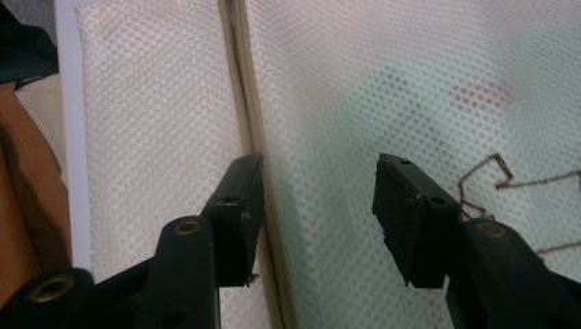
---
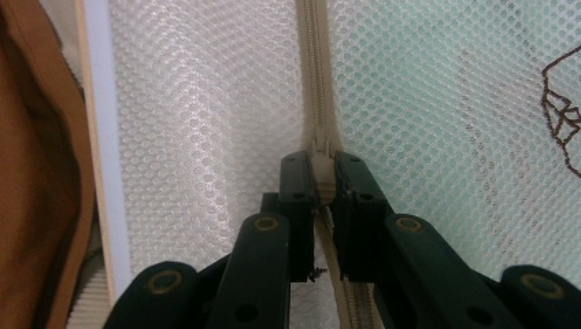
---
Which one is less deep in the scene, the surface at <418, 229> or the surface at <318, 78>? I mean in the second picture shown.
The surface at <418, 229>, by the look of it.

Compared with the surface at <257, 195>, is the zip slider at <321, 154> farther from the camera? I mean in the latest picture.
No.

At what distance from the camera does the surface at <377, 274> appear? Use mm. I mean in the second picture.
Roughly 76 mm from the viewpoint.

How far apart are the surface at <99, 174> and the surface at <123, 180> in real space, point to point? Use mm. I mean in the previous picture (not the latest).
About 13 mm, straight-line.

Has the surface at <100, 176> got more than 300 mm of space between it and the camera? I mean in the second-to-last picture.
No.

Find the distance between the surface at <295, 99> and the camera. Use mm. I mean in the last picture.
Depth: 113 mm.

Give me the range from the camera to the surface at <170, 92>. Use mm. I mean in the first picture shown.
That's 153 mm.

